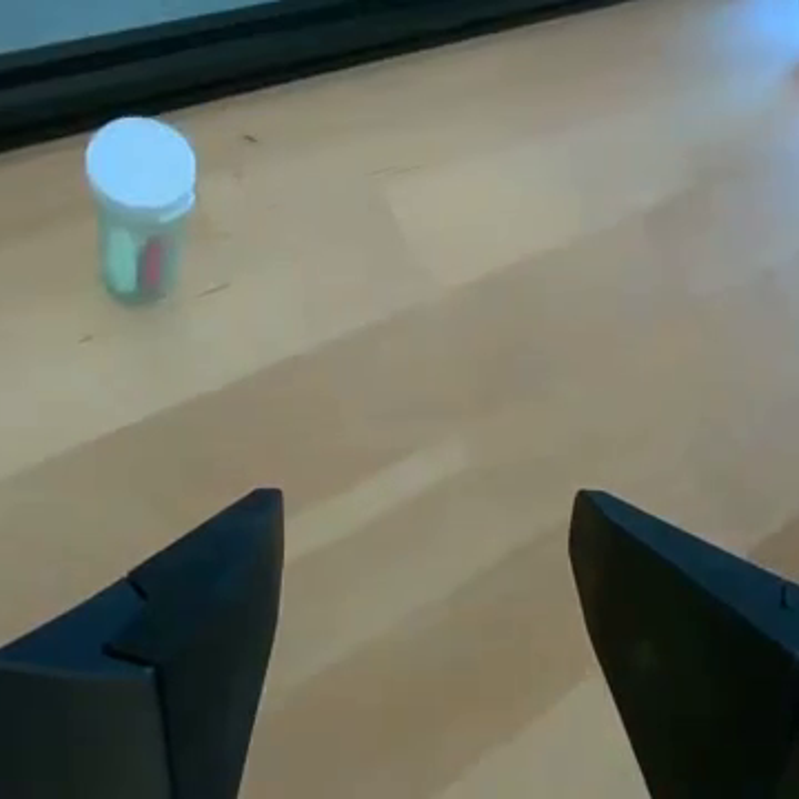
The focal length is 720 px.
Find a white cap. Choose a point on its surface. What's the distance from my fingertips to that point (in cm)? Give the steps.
Where the fingertips would meet: pixel (428, 531), depth ~ 11.0 cm
White cap: pixel (140, 158), depth ~ 17.9 cm
Forward = object depth - fingertip depth = 17.9 - 11.0 = 6.9 cm
Right of the fingertips ~ -6.5 cm
Down from the fingertips ~ -8.1 cm
Straight-line distance = sqrt(forward**2 + right**2 + down**2) = sqrt(6.9**2 + (-6.5)**2 + (-8.1)**2) = 12.5 cm
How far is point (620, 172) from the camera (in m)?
0.318
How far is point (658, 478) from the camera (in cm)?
27.6
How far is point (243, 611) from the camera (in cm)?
8.6
